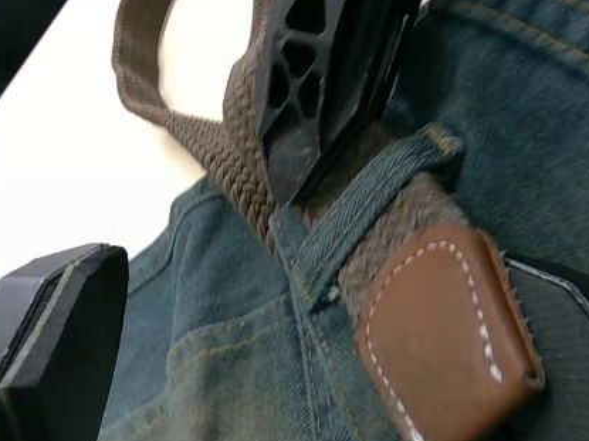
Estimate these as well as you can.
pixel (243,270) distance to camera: 7 in
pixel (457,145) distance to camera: 4 in
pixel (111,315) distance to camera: 3 in
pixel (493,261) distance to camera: 3 in
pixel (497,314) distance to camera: 3 in
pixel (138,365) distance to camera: 8 in
